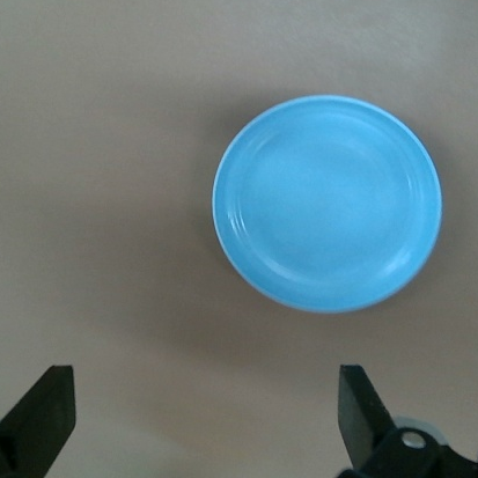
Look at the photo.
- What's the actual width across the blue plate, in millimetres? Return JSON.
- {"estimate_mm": 195}
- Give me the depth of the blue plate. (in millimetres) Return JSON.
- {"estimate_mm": 407}
